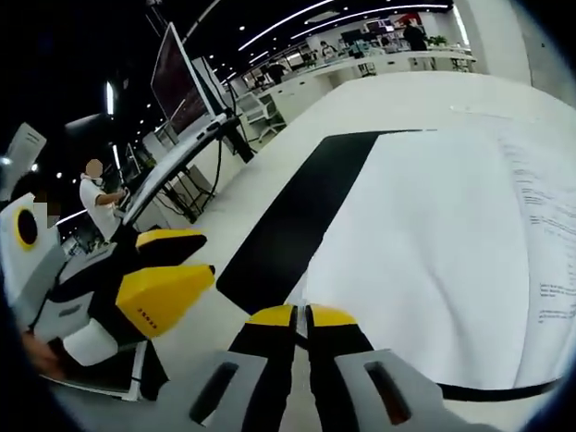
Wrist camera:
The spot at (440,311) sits 84mm from the camera.
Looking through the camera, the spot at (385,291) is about 117mm away.
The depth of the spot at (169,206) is 1457mm.
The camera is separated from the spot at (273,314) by 93mm.
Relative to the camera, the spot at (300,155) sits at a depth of 340mm.
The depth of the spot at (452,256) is 101mm.
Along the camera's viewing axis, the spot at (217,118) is 306mm out.
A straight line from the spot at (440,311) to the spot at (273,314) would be 104mm long.
